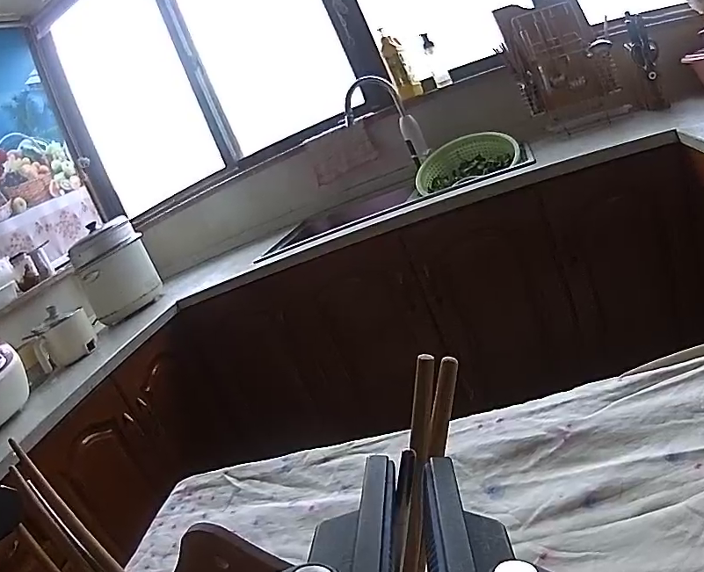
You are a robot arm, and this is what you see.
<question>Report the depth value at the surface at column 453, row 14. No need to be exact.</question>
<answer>176 centimeters</answer>
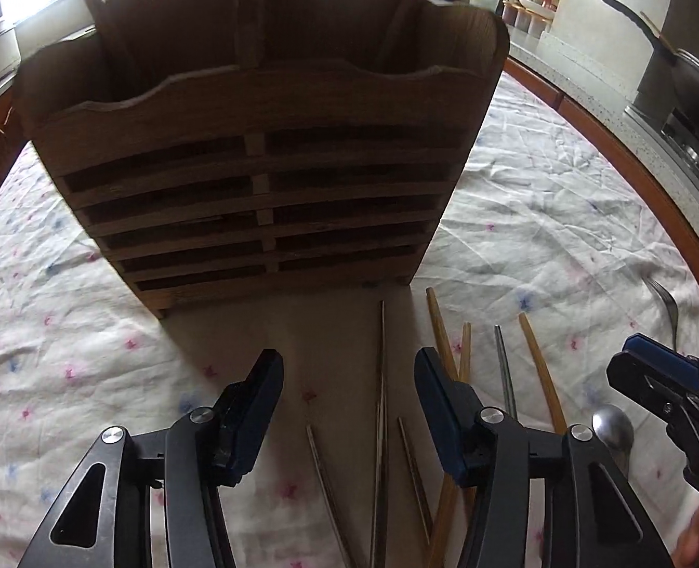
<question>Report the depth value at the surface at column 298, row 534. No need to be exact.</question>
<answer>10 centimeters</answer>
